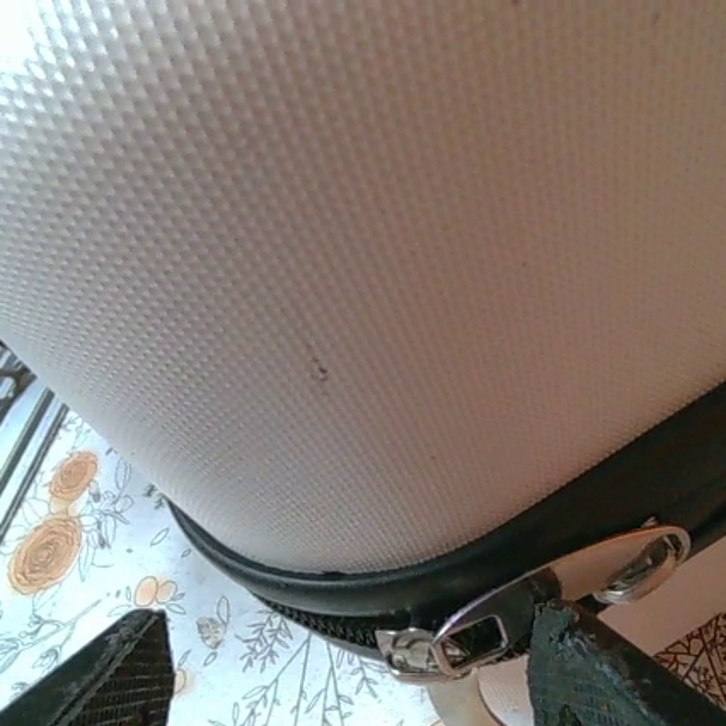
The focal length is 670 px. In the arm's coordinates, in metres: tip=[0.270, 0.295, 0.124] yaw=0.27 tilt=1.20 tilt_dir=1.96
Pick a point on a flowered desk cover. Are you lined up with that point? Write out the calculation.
Flowered desk cover: at (287, 725)
Going straight down, the gripper lands at: (350, 637)
Offset right in the image ≈ -0.060 m
Offset up in the image ≈ 0.025 m, ignoring height (the point only appears below the landing spot because of the viewpoint)
Image right, in the arm's axes = (cos(yaw), sin(yaw)) = (cos(0.27), sin(0.27)) = (0.964, 0.267)
Image up, in the arm's axes = (-sin(yaw), cos(yaw)) = (-0.267, 0.964)
Move = offset right × image right + offset up × image up = -0.060 × (0.964, 0.267) + 0.025 × (-0.267, 0.964) = (-0.065, 0.008) m
Goal = tip + move = (0.270, 0.295) + (-0.065, 0.008) = (0.205, 0.303) m
Distance to move = √((-0.065)² + 0.008²) = 0.065 m
Lined up (within 0.02 m)? 0.065 ≥ 0.02, so no
